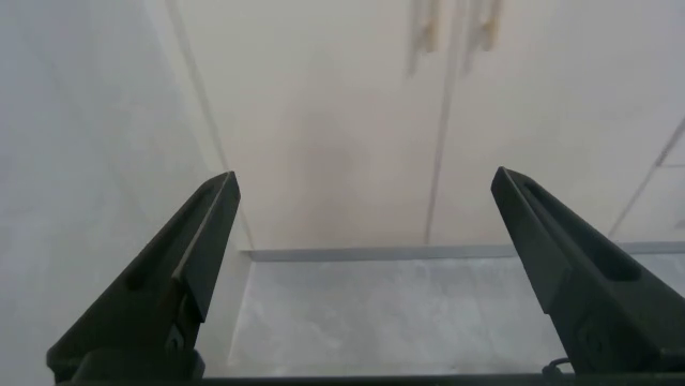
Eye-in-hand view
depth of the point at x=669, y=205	695 mm
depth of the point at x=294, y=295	838 mm
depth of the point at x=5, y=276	299 mm
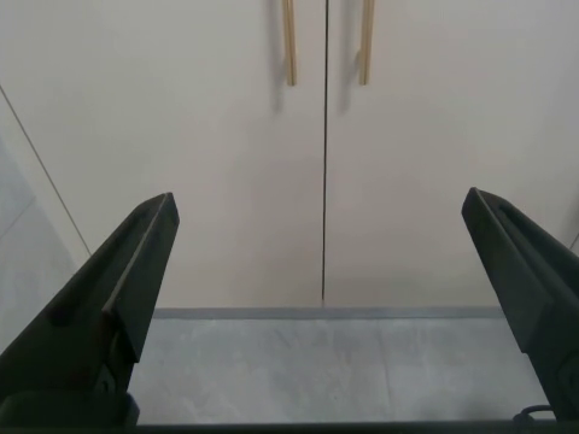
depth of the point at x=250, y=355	791 mm
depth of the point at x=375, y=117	484 mm
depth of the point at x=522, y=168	526 mm
